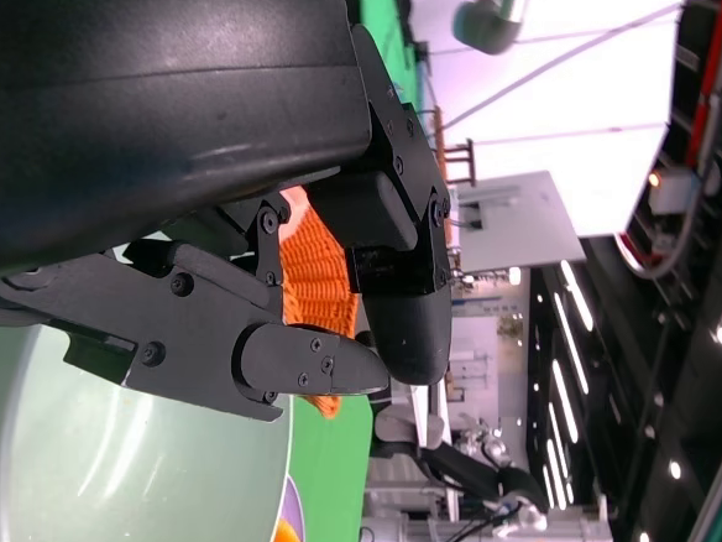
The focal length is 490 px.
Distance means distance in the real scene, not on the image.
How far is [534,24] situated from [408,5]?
765 mm

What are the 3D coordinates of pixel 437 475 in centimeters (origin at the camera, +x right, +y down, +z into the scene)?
(33.1, 88.8, 205.5)

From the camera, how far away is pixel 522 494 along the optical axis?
6.544 feet

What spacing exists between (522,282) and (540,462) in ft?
8.25

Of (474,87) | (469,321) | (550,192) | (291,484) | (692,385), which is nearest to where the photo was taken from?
(291,484)

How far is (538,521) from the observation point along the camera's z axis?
7.513 feet

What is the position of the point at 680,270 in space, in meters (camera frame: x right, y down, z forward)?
(3.320, -0.008, 4.807)

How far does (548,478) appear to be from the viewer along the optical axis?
6192 millimetres

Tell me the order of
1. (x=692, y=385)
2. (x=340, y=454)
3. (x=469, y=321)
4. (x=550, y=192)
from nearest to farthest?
(x=340, y=454)
(x=550, y=192)
(x=692, y=385)
(x=469, y=321)

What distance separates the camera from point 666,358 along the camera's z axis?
4893 mm

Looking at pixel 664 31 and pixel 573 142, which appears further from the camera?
pixel 573 142

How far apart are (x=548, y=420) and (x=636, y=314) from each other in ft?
6.00

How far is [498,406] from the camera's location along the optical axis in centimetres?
602.7

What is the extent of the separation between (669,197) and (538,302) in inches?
77.96

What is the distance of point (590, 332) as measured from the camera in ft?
19.46

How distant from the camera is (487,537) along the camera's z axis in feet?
8.30

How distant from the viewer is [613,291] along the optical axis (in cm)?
552.4

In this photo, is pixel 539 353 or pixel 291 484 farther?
pixel 539 353

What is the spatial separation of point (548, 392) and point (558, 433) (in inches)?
21.92

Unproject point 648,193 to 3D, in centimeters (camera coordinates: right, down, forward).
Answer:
(310.6, -83.6, 503.7)

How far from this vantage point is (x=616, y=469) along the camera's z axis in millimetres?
5962

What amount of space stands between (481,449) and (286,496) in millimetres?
2232

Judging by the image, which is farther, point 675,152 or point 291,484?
point 675,152
